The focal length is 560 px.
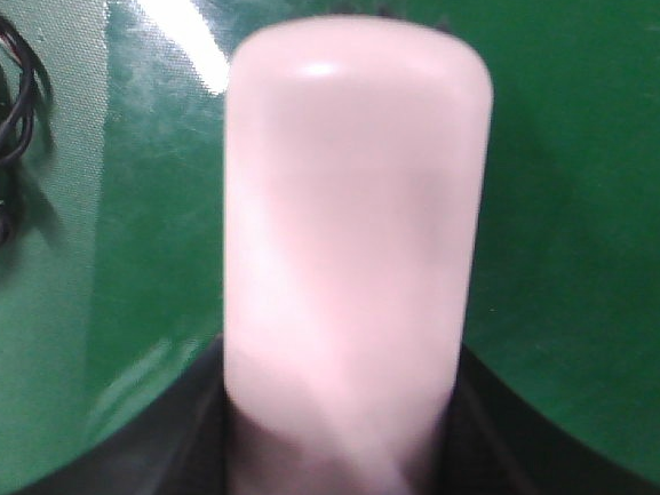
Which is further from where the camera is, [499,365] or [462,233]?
[499,365]

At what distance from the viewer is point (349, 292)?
9.1 centimetres

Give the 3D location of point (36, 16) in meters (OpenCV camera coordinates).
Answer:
(-0.107, -0.084, 0.205)

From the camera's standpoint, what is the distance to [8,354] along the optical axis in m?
0.248

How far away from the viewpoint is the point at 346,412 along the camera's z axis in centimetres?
9.5

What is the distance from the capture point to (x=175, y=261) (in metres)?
0.230

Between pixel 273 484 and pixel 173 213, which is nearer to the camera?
pixel 273 484

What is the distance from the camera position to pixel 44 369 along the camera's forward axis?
0.816 ft

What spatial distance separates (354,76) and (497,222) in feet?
0.508

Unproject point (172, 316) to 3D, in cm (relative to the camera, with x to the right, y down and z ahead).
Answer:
(-6.6, 2.9, 23.8)

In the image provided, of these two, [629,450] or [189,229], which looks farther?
[629,450]

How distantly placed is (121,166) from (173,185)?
0.068ft

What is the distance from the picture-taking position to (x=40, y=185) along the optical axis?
224 mm

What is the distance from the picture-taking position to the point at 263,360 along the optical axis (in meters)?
0.094

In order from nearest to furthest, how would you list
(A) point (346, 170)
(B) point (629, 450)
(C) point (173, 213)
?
(A) point (346, 170)
(C) point (173, 213)
(B) point (629, 450)

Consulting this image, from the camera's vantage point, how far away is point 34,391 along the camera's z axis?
0.829ft

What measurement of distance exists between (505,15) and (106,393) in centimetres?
22.2

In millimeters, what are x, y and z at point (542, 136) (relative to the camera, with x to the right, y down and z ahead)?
(79, -41, 209)

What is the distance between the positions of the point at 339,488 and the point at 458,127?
6.5cm

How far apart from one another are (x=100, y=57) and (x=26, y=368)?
0.452 feet

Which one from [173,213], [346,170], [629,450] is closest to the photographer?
[346,170]

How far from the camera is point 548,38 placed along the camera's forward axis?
199mm

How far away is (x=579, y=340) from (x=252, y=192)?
191 mm
